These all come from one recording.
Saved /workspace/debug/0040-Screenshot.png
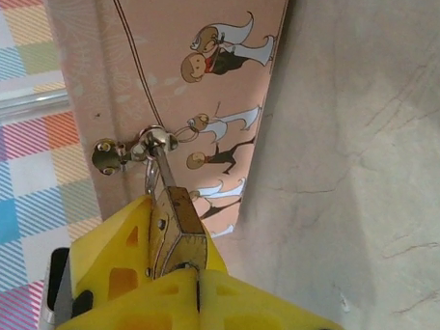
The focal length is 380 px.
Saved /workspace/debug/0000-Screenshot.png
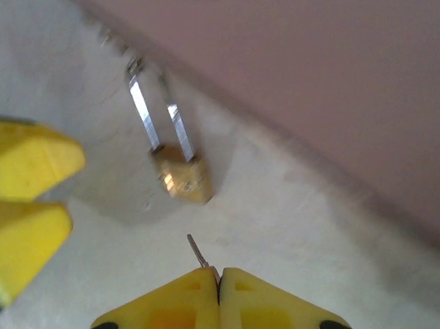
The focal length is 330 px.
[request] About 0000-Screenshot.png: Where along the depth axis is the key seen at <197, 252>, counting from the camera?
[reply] 17cm
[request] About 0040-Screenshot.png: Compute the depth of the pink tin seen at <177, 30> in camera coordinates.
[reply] 13cm
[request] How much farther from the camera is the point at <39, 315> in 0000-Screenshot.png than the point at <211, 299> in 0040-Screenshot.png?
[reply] 15cm
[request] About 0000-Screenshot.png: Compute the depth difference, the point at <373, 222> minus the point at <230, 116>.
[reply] -4cm
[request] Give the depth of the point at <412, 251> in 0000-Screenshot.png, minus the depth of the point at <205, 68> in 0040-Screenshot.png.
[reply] -3cm
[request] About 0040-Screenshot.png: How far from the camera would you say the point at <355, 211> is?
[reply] 15cm
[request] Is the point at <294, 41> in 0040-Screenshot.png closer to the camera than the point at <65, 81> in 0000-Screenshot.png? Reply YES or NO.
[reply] YES
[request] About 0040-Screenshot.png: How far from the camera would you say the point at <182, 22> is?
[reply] 13cm
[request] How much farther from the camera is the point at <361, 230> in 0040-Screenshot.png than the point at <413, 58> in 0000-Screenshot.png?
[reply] 2cm
